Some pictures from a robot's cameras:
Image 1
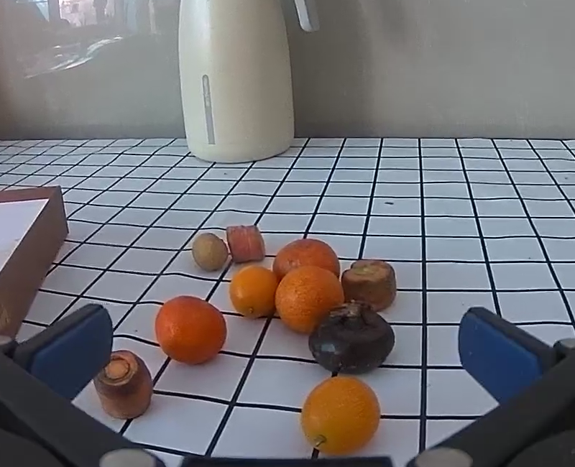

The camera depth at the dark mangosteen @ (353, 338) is 28cm.
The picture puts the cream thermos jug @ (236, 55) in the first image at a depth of 58cm.
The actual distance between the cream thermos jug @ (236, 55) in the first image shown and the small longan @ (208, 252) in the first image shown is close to 28cm.
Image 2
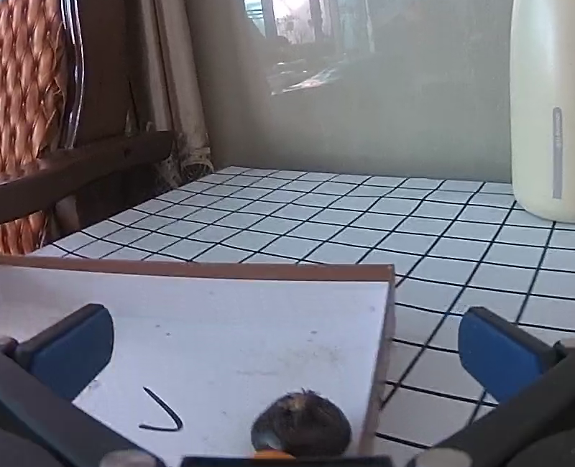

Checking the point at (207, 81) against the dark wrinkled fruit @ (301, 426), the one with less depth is the dark wrinkled fruit @ (301, 426).
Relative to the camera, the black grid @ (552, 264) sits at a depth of 38cm.
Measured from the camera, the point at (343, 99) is 69cm away.
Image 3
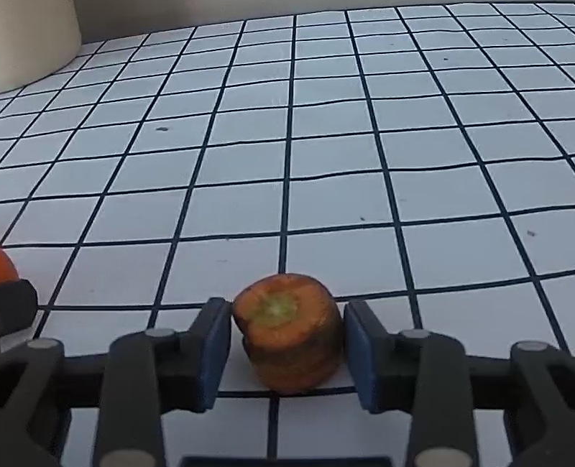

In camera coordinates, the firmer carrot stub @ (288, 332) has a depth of 14cm.
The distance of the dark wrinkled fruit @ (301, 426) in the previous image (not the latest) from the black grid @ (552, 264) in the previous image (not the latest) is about 26cm.
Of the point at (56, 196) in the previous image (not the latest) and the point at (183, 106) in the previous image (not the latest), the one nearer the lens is the point at (56, 196) in the previous image (not the latest).
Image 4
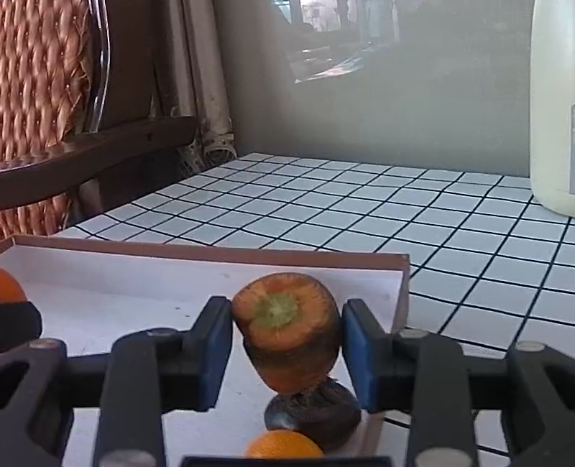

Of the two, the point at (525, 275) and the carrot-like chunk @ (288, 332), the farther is the point at (525, 275).
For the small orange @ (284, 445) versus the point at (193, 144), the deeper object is the point at (193, 144).
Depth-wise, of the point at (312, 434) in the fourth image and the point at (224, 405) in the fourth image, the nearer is the point at (312, 434) in the fourth image.
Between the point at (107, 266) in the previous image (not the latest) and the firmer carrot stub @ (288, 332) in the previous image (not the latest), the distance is 12cm.
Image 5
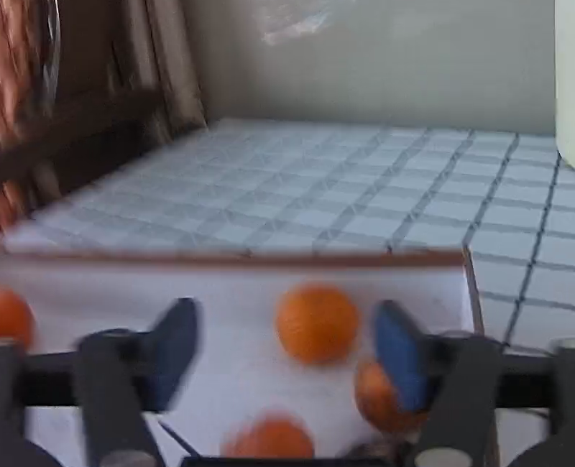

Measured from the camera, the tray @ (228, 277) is 28cm away.
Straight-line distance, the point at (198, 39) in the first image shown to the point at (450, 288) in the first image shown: 40cm.
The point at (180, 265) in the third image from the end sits 22cm from the camera.
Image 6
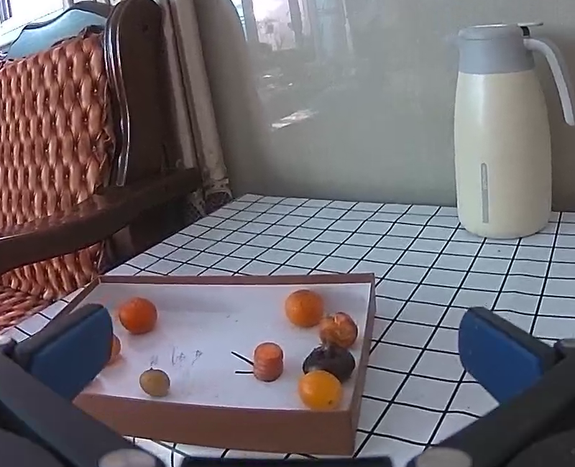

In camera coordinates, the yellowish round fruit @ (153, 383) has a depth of 47cm.
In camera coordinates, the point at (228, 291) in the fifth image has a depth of 28cm.
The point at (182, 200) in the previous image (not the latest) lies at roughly 48cm from the camera.
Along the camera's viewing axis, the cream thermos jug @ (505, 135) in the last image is 62cm out.
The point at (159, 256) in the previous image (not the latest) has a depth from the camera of 30cm.
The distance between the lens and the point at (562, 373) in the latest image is 8cm.
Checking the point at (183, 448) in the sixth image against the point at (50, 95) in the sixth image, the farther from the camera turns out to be the point at (50, 95) in the sixth image.
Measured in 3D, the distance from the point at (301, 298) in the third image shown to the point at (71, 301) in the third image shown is 11cm.
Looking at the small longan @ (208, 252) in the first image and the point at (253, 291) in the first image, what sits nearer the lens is the point at (253, 291) in the first image.
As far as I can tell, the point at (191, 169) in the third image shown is 28cm from the camera.
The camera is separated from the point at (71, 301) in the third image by 21cm.
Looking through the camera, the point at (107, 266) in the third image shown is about 22cm away.
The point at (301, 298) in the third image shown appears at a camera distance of 14cm.
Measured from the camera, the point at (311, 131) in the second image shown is 74cm away.
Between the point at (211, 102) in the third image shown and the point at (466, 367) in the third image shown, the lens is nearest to the point at (466, 367) in the third image shown.
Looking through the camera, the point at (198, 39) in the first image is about 58cm away.
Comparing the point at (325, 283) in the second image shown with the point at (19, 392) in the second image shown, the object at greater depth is the point at (325, 283) in the second image shown.
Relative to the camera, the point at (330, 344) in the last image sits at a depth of 47cm.
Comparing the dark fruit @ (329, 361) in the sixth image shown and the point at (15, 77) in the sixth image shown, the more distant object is the point at (15, 77) in the sixth image shown.
